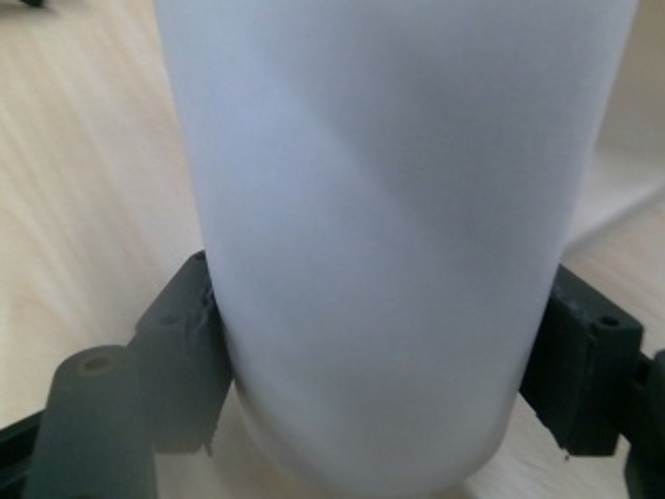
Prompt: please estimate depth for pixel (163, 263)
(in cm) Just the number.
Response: 13.7

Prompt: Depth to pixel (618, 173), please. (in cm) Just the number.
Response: 15.2

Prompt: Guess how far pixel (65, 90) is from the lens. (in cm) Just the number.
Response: 18.1

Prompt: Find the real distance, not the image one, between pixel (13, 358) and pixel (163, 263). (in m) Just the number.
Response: 0.045

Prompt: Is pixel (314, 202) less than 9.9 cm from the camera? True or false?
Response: true

